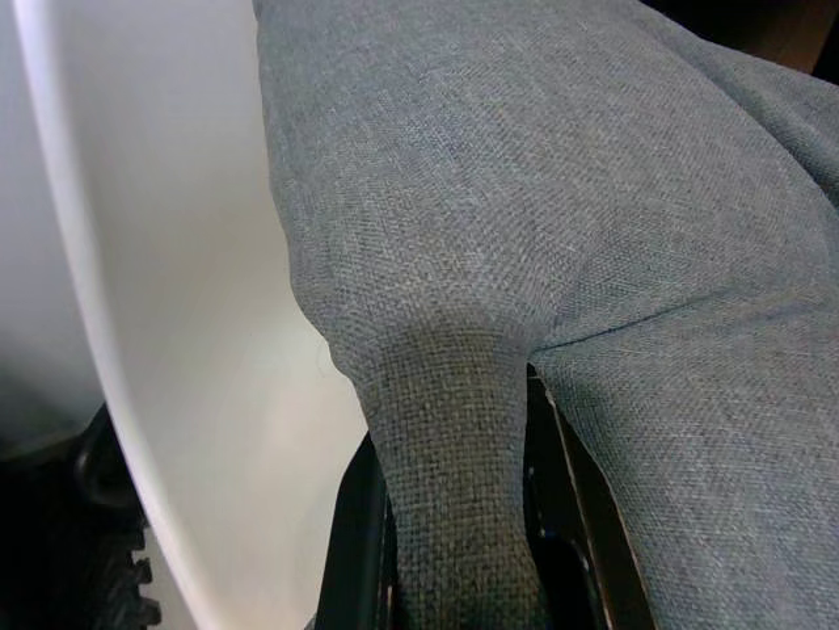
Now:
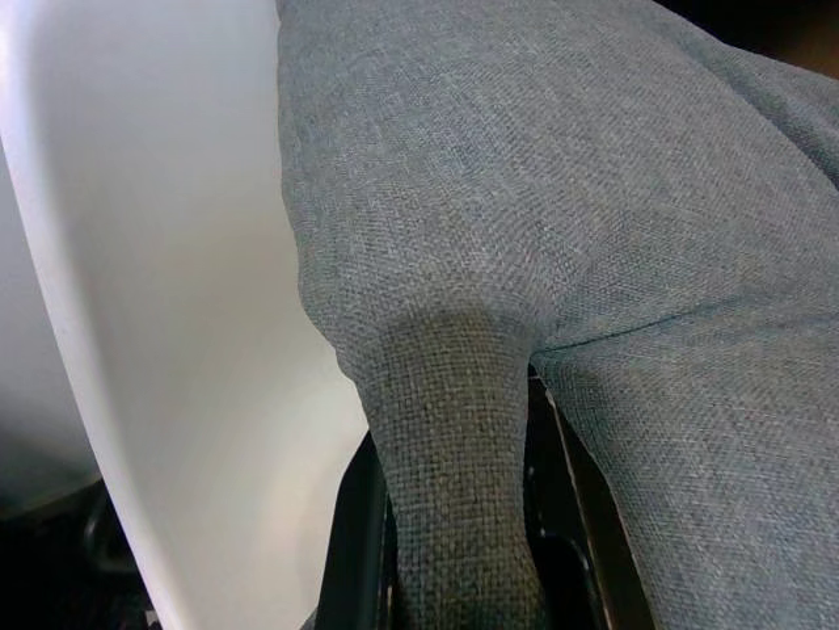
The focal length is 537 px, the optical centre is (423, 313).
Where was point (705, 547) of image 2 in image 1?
moved
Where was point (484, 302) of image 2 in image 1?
moved
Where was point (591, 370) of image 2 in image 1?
moved
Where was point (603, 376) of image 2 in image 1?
moved
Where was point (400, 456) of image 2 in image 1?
on the gripper
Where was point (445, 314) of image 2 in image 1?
moved
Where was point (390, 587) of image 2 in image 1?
on the gripper
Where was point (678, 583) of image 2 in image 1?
moved
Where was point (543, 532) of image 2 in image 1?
on the gripper
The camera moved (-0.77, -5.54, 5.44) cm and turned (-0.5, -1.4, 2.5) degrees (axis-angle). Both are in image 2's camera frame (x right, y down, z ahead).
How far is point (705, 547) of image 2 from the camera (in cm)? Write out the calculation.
Same point in image 1: it moved, so can't triangulate
Depth by eye ≈ 8.2 cm
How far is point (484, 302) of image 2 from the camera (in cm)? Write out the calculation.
Same point in image 1: it moved, so can't triangulate
Depth by eye ≈ 7.8 cm
